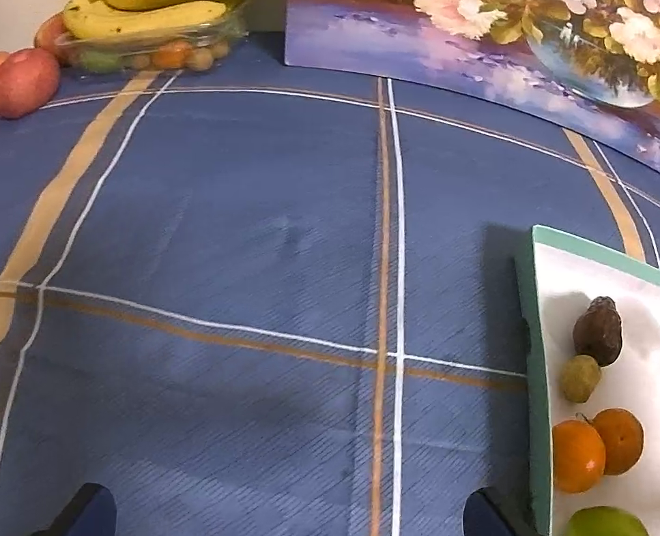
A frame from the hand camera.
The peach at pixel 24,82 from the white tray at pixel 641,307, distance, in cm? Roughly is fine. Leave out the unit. 56
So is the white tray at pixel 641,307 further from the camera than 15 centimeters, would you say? Yes
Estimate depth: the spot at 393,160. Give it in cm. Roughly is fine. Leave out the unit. 30
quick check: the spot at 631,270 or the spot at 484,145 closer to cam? spot at 631,270
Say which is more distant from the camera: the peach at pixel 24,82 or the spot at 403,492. peach at pixel 24,82
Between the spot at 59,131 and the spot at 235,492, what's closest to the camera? spot at 235,492
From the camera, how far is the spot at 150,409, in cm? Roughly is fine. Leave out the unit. 17
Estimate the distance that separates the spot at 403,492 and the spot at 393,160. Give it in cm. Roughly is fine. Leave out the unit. 22
